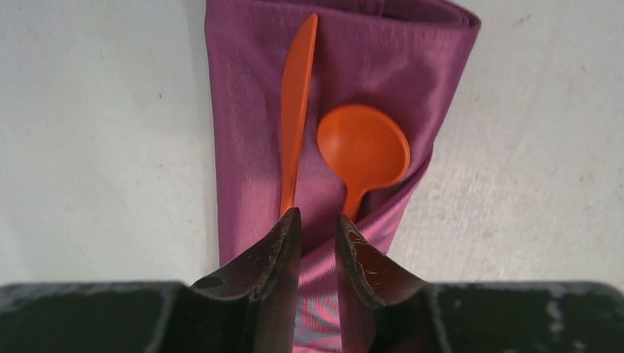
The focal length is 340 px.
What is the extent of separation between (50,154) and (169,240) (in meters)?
0.075

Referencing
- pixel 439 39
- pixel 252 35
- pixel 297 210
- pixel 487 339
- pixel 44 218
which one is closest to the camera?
pixel 487 339

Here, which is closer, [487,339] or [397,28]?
[487,339]

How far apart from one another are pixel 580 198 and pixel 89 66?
0.254 metres

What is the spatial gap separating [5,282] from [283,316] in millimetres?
240

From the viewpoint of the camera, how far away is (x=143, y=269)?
21.5cm

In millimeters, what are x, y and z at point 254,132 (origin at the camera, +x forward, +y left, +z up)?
(157, 26, 20)

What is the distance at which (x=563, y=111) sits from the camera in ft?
0.514

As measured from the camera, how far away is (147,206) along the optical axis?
0.191 metres

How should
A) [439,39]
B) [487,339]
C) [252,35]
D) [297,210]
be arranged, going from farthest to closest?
[297,210]
[252,35]
[439,39]
[487,339]

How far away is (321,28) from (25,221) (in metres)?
0.202

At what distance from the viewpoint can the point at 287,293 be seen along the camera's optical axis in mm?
96

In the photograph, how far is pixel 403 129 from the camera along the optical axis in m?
0.136

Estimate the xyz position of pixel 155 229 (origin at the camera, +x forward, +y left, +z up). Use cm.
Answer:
(19.9, 9.1, -3.1)

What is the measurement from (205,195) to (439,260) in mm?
142

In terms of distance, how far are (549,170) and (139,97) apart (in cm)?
20.6

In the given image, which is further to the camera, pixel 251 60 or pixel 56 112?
pixel 56 112

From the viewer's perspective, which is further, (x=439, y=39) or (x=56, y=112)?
(x=56, y=112)

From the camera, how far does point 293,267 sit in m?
0.118

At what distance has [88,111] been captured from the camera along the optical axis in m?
0.165

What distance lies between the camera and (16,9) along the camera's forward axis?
0.145 metres

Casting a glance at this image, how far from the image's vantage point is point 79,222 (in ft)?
0.650

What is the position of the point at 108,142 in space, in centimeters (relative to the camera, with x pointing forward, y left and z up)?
(17.3, 10.2, 1.7)
